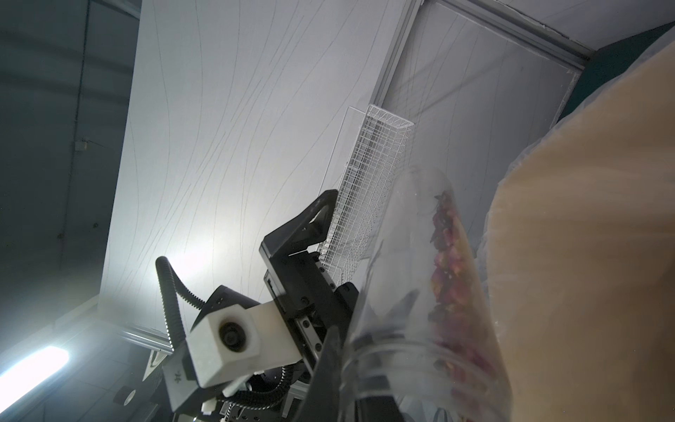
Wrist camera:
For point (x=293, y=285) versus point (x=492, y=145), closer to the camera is point (x=293, y=285).
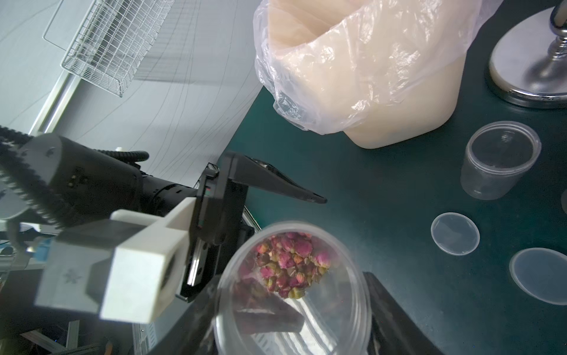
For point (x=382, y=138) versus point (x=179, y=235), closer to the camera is point (x=179, y=235).
